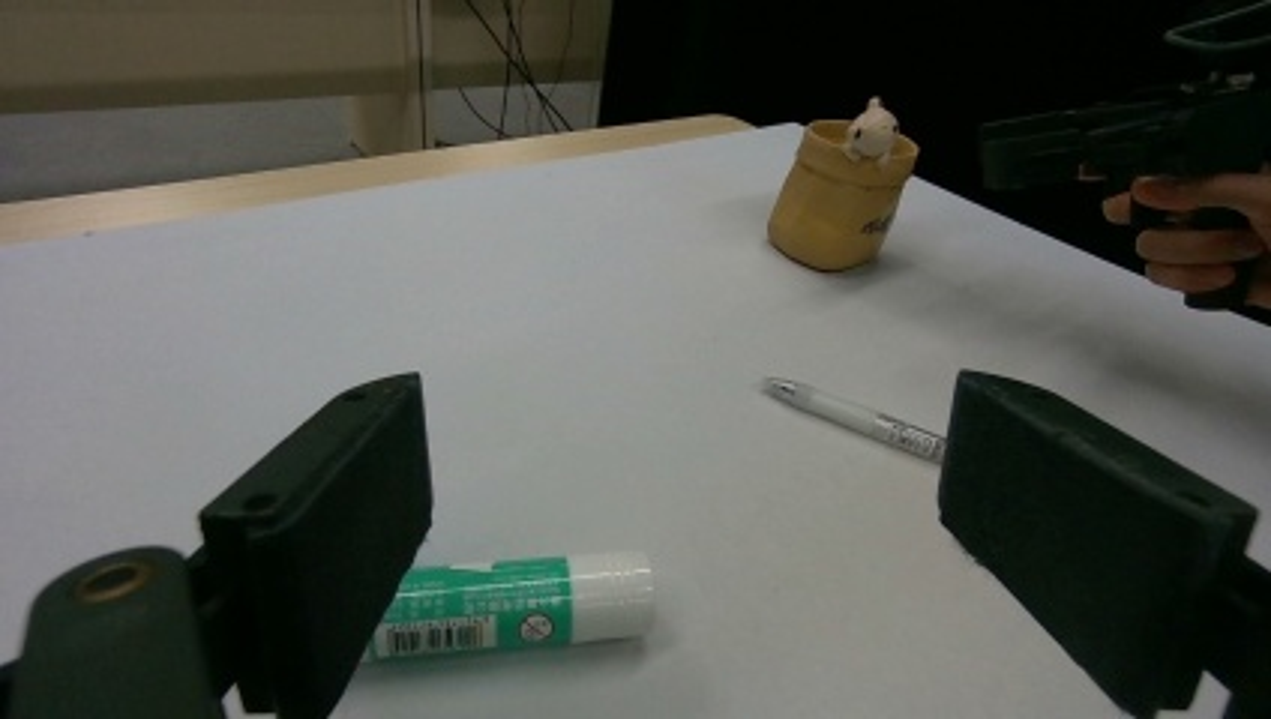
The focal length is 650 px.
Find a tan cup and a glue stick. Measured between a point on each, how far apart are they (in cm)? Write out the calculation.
Tan cup: pixel (840, 190), depth ≈ 39.8 cm
Glue stick: pixel (505, 606), depth ≈ 18.6 cm
Gap across the image ≈ 23.9 cm
Depth gap = 39.8 − 18.6 = 21.2 cm
Total distance = √(gap across the image² + depth gap²) = √(23.9² + 21.2²) = 31.9 cm
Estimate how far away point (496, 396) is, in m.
0.286
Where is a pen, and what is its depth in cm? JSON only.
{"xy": [801, 396], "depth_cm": 30.7}
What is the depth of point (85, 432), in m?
0.238
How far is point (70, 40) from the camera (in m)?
1.195
